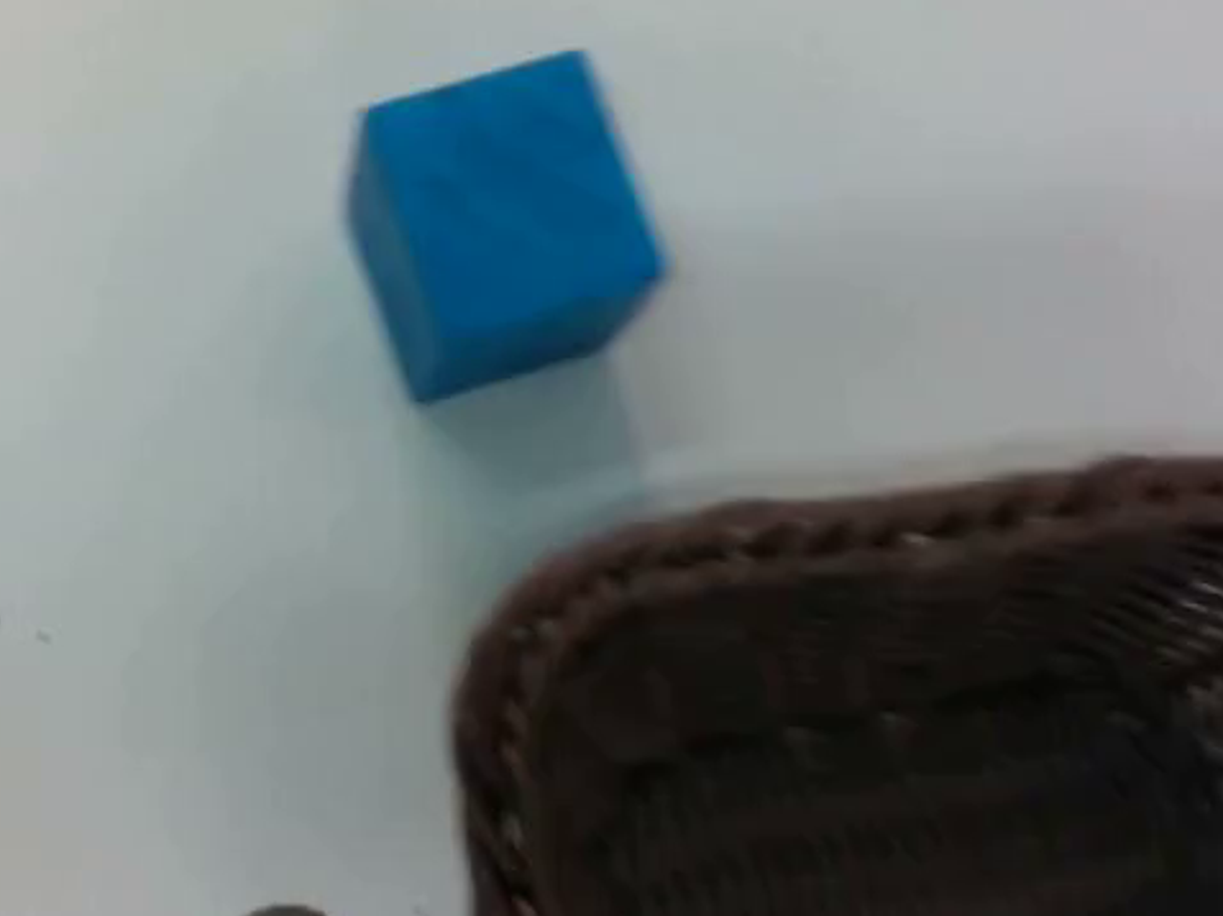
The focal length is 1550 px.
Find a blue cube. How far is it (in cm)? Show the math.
Location: (505, 221)
Opposite edges: (455, 84), (545, 366)
Apparent span = √((545 - 455)² + (366 - 84)²) = 296 px
True span ≈ 6.3 cm
Distance from the camera = focal length · true span / apparent span = 1550 · 6.3 / 296 = 33.0 cm
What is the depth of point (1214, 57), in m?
0.392
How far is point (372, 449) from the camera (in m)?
0.345
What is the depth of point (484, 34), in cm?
36.6
